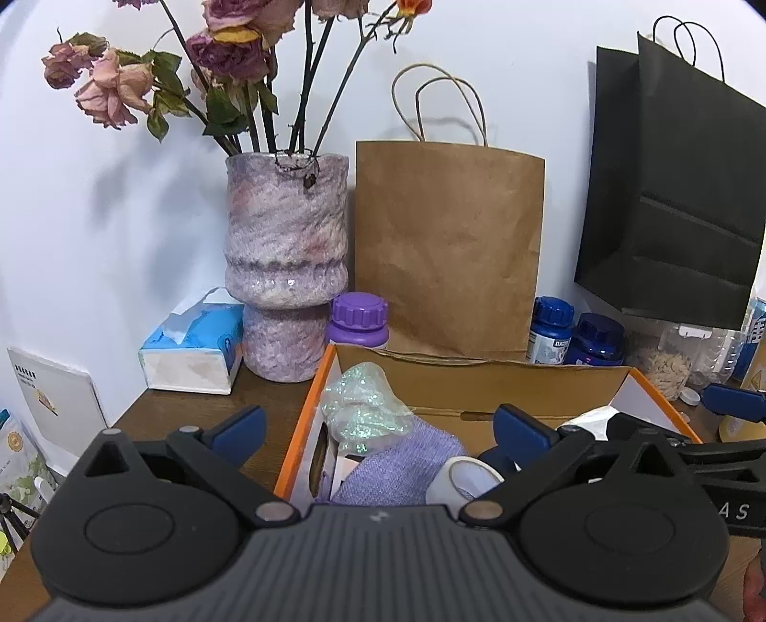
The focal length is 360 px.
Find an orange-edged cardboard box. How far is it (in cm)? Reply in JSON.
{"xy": [456, 394], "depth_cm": 34.1}
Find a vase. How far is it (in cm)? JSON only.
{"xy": [286, 240], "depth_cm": 30.5}
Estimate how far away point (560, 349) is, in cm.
39.4
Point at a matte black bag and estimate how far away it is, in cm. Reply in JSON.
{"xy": [676, 193], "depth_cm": 26.9}
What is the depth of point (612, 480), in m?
0.06
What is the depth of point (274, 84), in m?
0.35
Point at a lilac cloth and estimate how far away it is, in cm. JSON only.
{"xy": [397, 476], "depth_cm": 22.9}
